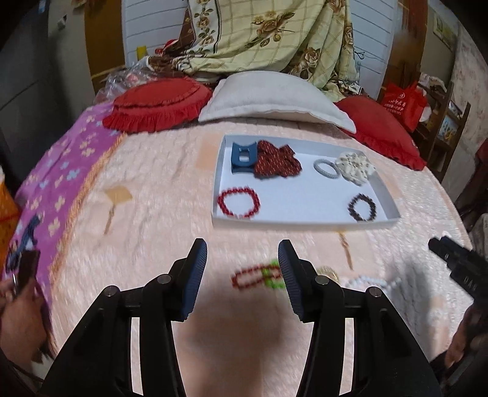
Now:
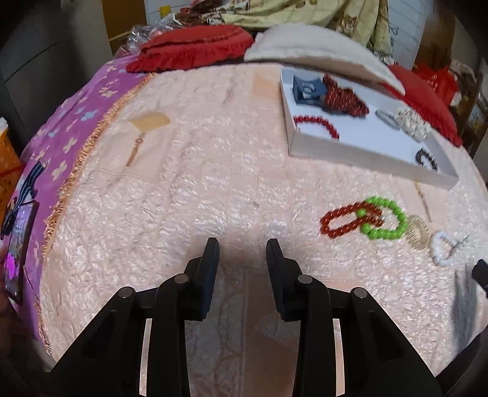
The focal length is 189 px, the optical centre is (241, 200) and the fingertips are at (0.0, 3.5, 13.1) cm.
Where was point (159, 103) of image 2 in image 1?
[125, 176]
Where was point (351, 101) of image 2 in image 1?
[282, 163]
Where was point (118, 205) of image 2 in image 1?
[101, 264]
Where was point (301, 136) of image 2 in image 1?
[216, 218]
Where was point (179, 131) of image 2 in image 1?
[139, 207]
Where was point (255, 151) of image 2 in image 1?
[188, 227]
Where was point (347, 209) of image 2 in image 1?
[254, 269]
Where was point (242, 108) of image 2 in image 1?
[185, 184]
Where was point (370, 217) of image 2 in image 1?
[274, 275]
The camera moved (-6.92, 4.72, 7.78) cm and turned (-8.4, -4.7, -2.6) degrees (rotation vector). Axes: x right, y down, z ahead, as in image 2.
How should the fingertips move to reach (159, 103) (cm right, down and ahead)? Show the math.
Match in image 1: (125, 176)
Lens distortion: too large to triangulate
Depth by eye ≈ 25.2 cm
Right of the camera ≈ -13.1 cm
Down from the camera ≈ -15.3 cm
From the fingertips = (right, down, depth) - fingertips = (-13.1, -15.3, 25.2) - (0.0, 3.5, 13.1) = (-13.1, -18.8, 12.1) cm
Between the fingers? no
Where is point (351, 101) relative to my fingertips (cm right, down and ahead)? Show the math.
Match in image 1: (282, 163)
Lens distortion: too large to triangulate
Depth by eye ≈ 21.9 cm
Right of the camera ≈ 16.5 cm
Down from the camera ≈ -14.8 cm
From the fingertips = (right, down, depth) - fingertips = (16.5, -14.8, 21.9) - (0.0, 3.5, 13.1) = (16.5, -18.3, 8.8) cm
Between the fingers? no
